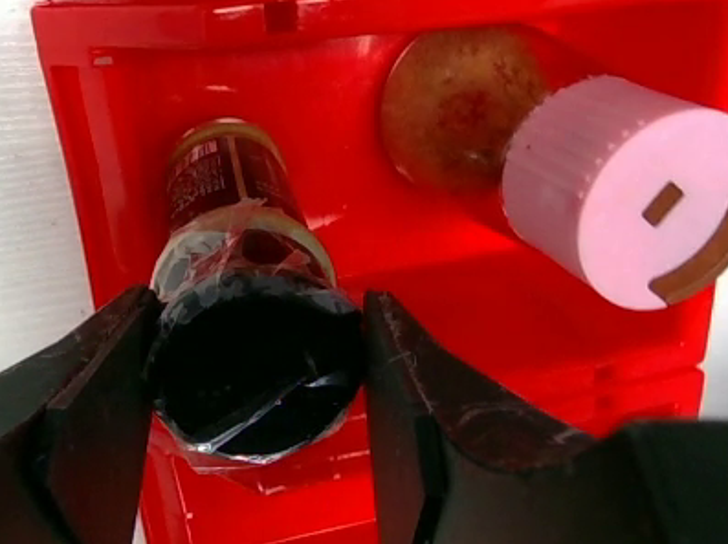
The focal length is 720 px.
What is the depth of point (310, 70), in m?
0.24
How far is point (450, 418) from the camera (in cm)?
8.1
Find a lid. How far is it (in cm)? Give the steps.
Position in the image: (633, 182)
Endpoints: (597, 290), (663, 93)
Apparent size = √((663 - 597)² + (290 - 93)²) = 208 px
True size ≈ 4.4 cm
Distance from the camera = focal length · true size / apparent size = 720 · 4.4 / 208 = 15.2 cm
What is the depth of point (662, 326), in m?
0.22
